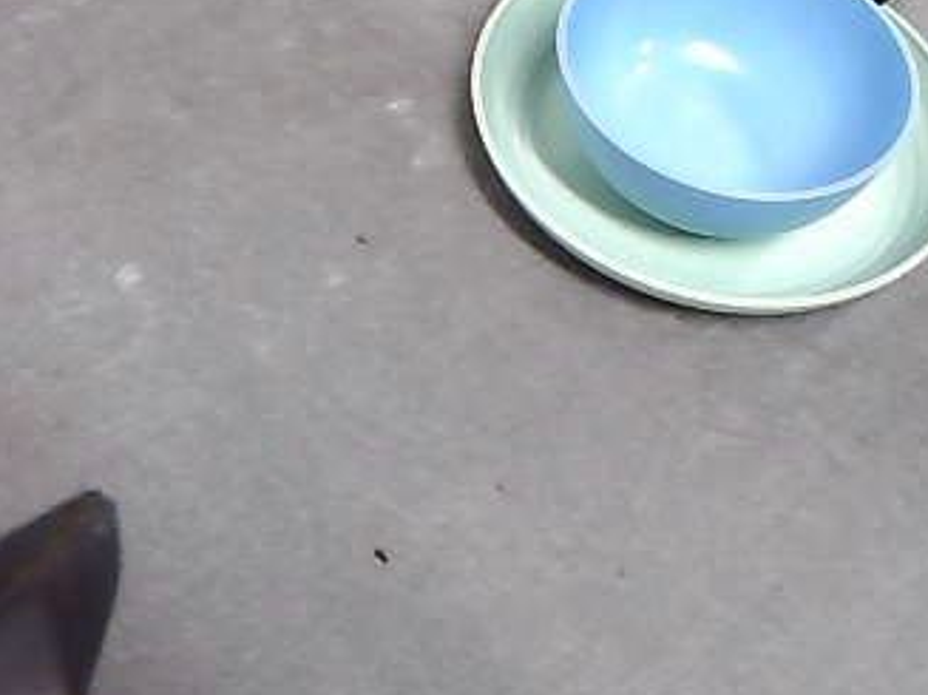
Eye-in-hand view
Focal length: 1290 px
Which way — right or left — should the gripper move to back off from the plate located at x=872, y=239?
Answer:
Left.
In the picture, does the bowl located at x=739, y=83 sit to the left or to the right of the jaws of the gripper?
Answer:
Right.
If someone slid the bowl located at x=739, y=83 over to the plate located at x=872, y=239, would it travel up or down in the frame?
Answer:
Down.
